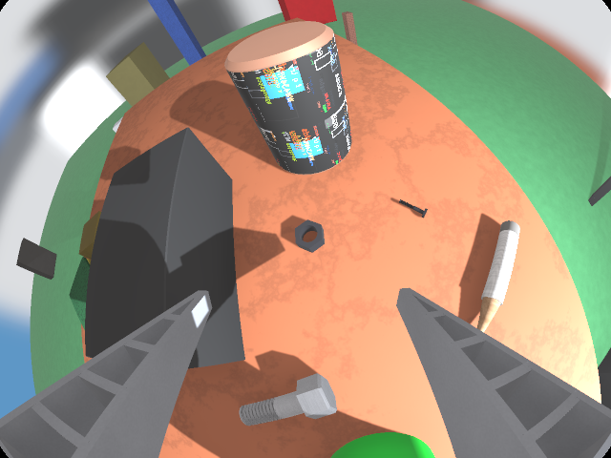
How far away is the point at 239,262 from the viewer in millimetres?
179

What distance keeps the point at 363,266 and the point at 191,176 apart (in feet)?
0.44

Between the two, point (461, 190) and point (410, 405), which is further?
point (461, 190)

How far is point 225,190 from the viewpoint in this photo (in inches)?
7.73

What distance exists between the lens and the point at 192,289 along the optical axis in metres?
0.12

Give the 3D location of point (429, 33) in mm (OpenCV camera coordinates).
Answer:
(1277, -2017, 1569)

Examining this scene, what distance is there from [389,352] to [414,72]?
1856 millimetres

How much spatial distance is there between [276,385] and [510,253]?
18.3cm

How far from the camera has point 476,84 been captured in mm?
1142

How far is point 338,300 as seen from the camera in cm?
15.0

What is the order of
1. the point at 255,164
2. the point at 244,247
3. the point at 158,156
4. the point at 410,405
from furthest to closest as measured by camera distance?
the point at 255,164 → the point at 244,247 → the point at 158,156 → the point at 410,405

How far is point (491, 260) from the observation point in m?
0.13

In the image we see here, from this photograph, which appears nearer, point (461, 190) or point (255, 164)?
point (461, 190)

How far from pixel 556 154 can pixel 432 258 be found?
1687 millimetres

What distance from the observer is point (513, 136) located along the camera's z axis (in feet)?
3.01

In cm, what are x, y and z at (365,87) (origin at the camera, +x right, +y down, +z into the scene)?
(7.0, -16.6, 23.3)

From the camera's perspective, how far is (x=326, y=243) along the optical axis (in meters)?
0.17

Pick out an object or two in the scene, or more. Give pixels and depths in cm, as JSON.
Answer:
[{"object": "box", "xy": [165, 249], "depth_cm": 10.6}, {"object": "bolt", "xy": [286, 405], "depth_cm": 11.0}, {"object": "nut", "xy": [306, 229], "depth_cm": 17.2}, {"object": "can", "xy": [295, 94], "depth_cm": 12.1}, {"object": "marker", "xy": [499, 273], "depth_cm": 11.3}]
